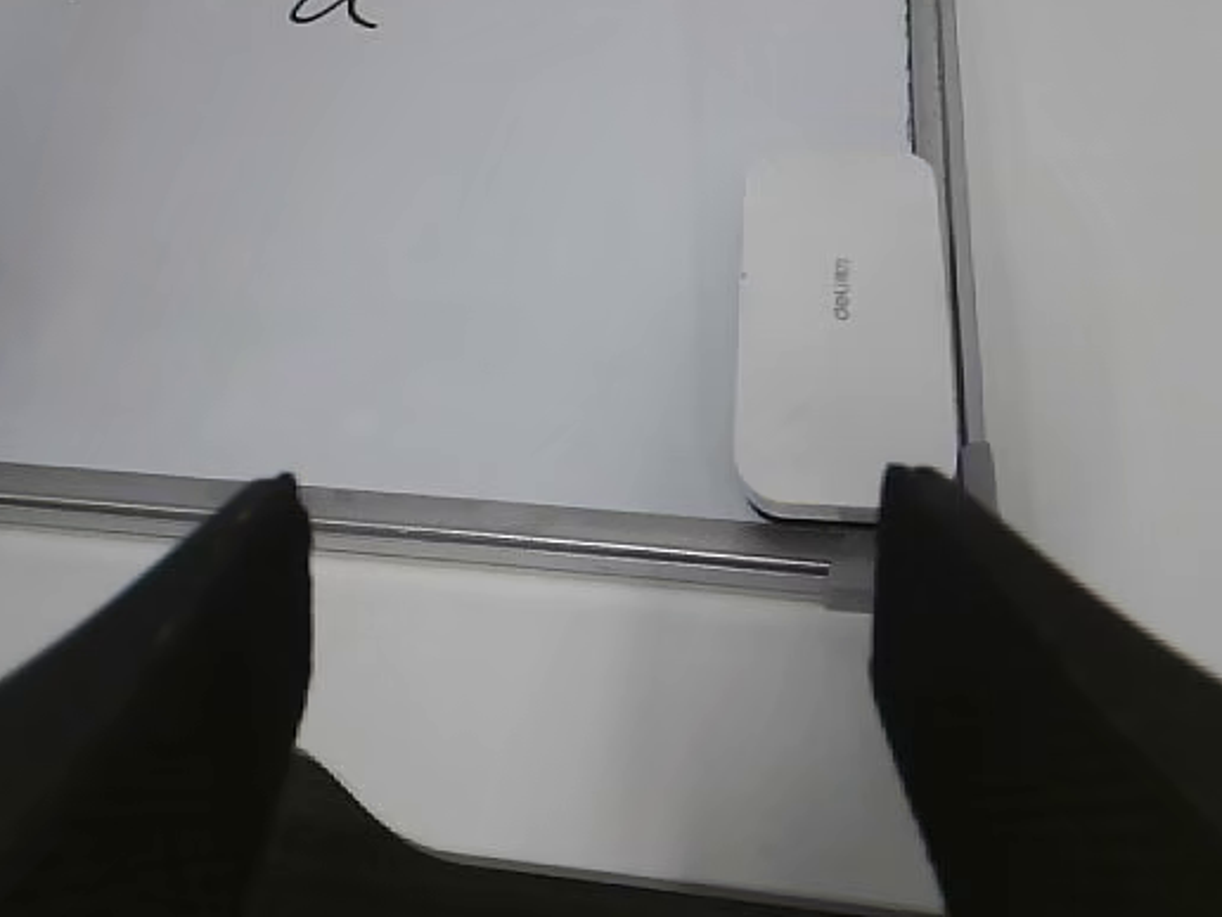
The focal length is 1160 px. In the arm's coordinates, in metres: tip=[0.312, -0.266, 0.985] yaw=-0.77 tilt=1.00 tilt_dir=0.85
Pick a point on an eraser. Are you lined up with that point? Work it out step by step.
Eraser: at (841, 335)
Going straight down, the gripper lands at: (639, 861)
Error right in the picture ≈ 0.066 m
Error up in the picture ≈ 0.135 m
Picture right, in the arm's axes = (cos(yaw), sin(yaw)) = (cos(-0.77), sin(-0.77)) = (0.718, -0.696)
Picture up, in the arm's axes = (-sin(yaw), cos(yaw)) = (0.696, 0.718)
Move = error right × picture right + error up × picture up = 0.066 × (0.718, -0.696) + 0.135 × (0.696, 0.718) = (0.141, 0.051) m
New position = tip + move = (0.312, -0.266) + (0.141, 0.051) = (0.453, -0.215) m
Length of the move = √(0.141² + 0.051²) = 0.150 m
Lined up (within 0.02 m)? 0.150 ≥ 0.02, so no
